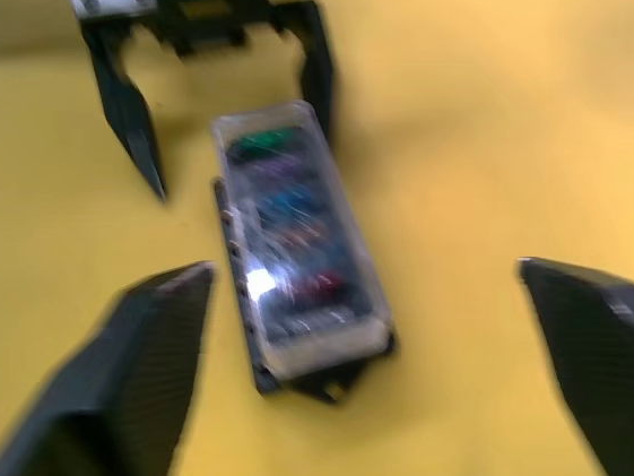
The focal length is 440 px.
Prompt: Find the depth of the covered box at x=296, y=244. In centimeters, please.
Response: 14.2 cm.

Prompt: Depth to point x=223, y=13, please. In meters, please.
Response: 0.180 m.

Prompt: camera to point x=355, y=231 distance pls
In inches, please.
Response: 5.7 in.

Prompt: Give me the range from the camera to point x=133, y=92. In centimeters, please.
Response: 18.2 cm.

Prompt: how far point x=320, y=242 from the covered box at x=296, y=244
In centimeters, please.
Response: 0.8 cm.

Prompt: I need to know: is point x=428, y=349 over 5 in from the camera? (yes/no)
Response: Yes.

